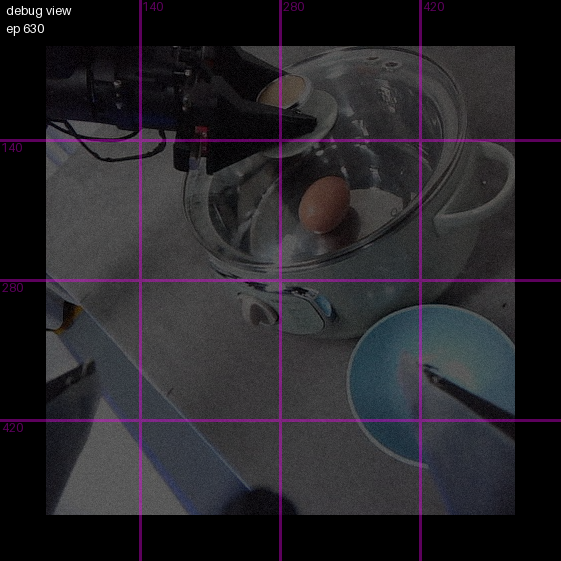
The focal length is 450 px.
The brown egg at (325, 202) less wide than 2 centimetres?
nope

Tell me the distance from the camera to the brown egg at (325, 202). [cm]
40 centimetres

